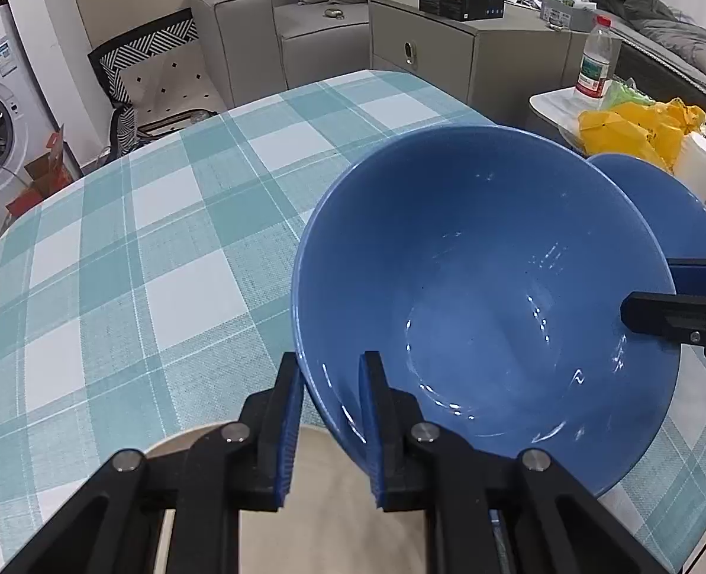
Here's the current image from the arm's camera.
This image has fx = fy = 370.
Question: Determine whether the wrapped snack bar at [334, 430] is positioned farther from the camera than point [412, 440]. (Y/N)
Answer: no wrapped snack bar visible

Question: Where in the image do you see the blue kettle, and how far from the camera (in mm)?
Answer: blue kettle not found

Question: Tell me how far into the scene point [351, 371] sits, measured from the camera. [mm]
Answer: 137 millimeters

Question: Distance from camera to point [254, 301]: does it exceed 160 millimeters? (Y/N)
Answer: Y

